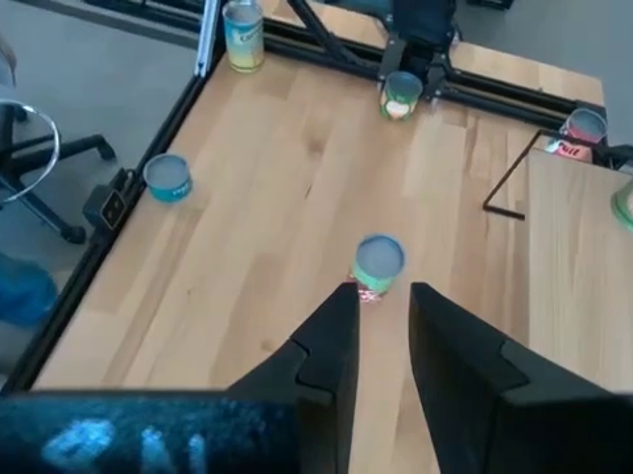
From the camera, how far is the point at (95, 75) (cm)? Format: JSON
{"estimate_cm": 184.8}
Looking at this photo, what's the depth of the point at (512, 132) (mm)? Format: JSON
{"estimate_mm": 778}
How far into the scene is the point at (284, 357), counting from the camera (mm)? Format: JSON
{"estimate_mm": 68}
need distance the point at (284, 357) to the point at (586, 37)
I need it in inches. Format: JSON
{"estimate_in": 116.9}
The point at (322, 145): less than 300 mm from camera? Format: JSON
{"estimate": false}
